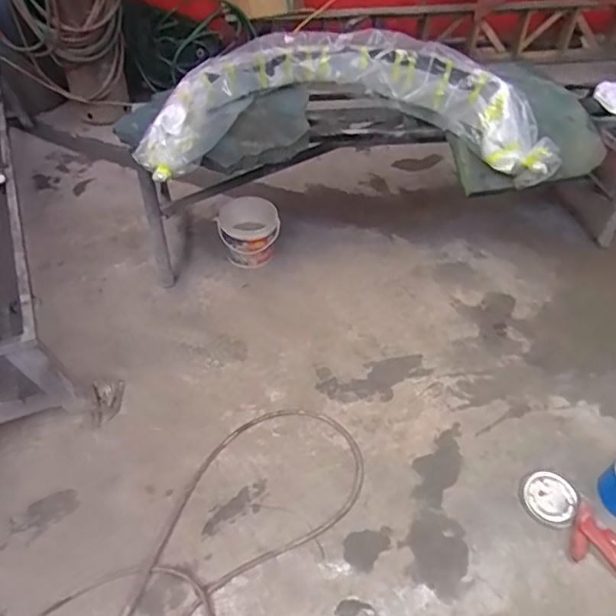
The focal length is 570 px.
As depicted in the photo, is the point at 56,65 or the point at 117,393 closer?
the point at 117,393

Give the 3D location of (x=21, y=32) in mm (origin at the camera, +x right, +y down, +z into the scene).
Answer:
(-748, -720, 1486)

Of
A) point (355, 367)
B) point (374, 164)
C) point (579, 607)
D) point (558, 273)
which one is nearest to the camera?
point (579, 607)

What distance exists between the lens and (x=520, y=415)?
1549 mm

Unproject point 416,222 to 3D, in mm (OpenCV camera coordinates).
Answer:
(374, -295, 1968)

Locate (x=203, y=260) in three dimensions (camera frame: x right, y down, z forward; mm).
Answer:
(-338, -155, 1843)

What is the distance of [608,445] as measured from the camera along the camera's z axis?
1.490 m

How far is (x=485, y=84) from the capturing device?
4.515 feet

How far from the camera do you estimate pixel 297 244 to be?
1.877m

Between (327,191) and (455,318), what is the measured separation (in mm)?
640

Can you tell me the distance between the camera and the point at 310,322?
67.47 inches

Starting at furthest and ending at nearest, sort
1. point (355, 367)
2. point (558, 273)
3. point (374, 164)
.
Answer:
point (374, 164) > point (558, 273) > point (355, 367)

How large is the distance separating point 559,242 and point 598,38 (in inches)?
39.19

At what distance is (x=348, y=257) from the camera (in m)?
1.874

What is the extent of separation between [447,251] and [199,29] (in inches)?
43.16

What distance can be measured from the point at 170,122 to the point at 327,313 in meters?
0.736

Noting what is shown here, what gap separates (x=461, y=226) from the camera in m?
1.933

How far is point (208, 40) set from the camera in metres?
1.933

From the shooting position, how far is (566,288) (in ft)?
5.848

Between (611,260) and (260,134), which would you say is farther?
(611,260)

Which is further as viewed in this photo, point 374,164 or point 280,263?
point 374,164

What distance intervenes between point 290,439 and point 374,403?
25.7cm

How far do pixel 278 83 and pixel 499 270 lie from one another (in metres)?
0.905
